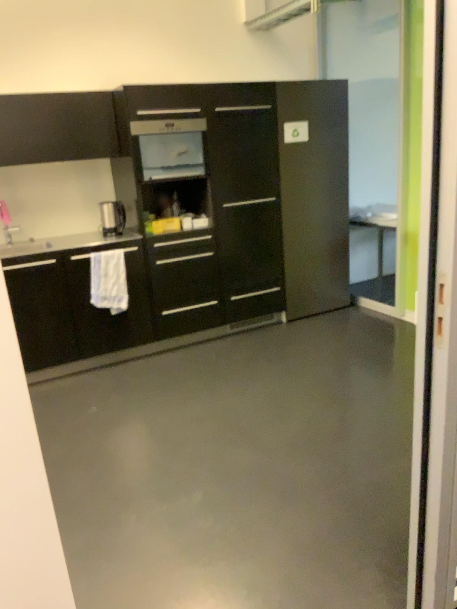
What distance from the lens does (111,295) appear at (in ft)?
11.6

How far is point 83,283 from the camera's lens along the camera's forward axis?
11.3ft

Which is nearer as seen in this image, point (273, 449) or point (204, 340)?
point (273, 449)

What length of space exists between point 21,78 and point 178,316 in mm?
1992

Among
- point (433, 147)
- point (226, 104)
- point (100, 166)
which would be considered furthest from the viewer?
point (100, 166)

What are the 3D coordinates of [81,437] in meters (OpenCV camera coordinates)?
(-0.78, 0.74, 2.71)

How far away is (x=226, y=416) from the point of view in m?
2.84

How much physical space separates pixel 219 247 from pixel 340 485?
2.12 metres

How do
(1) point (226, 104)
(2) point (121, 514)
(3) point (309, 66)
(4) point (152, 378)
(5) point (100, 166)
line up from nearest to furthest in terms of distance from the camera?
(2) point (121, 514) < (4) point (152, 378) < (1) point (226, 104) < (5) point (100, 166) < (3) point (309, 66)

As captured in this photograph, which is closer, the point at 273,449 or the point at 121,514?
the point at 121,514

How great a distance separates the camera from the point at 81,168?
387 cm

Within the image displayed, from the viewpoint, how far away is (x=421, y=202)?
1202mm

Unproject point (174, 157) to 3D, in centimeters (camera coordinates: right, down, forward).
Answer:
(-37, -98, 354)

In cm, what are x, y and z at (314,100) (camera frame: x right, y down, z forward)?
(67, -152, 393)

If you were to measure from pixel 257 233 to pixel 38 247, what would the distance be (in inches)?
63.8

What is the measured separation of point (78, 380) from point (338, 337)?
1882 millimetres

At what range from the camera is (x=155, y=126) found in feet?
11.3

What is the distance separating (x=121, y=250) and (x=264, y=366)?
1256 mm

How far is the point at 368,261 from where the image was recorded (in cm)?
452

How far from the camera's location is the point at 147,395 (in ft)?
10.3

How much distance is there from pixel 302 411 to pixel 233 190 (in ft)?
5.83

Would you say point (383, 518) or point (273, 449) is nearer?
point (383, 518)

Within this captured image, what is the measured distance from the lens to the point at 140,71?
389 cm
